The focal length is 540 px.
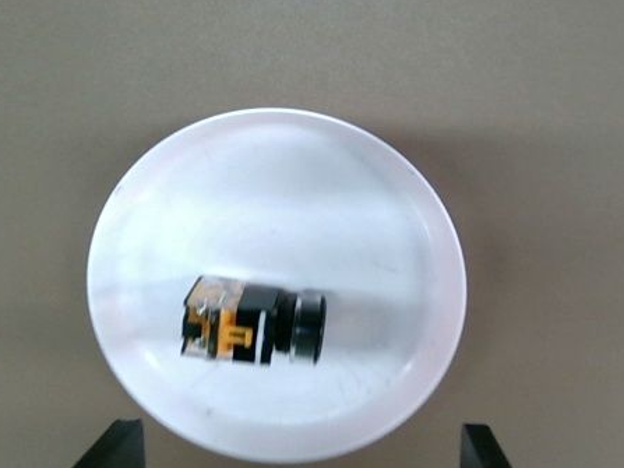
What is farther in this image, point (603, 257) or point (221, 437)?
point (221, 437)

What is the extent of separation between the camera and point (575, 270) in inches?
10.78

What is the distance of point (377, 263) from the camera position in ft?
0.904

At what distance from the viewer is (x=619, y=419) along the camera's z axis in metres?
0.293

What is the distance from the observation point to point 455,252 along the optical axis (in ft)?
0.841

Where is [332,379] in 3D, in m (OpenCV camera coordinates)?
(0.012, 0.079, 0.294)

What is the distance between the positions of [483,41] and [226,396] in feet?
0.740

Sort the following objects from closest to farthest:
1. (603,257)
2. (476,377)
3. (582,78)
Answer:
(582,78), (603,257), (476,377)

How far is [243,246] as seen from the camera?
27.7 centimetres

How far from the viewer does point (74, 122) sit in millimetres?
266

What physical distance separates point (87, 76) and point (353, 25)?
128 millimetres

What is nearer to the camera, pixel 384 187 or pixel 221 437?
pixel 384 187

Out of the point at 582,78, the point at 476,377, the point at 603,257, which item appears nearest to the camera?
the point at 582,78

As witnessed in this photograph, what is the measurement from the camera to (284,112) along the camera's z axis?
243 mm

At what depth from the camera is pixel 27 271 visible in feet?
0.938

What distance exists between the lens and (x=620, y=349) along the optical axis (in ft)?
0.928

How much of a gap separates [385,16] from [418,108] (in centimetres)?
4.5

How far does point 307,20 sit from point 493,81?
92 millimetres

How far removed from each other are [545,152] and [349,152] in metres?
0.097

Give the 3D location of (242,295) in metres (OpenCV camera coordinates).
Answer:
(-0.033, 0.030, 0.264)

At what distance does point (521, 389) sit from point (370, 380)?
8.4 centimetres

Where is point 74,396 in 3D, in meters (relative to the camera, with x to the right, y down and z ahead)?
(-0.130, 0.089, 0.302)
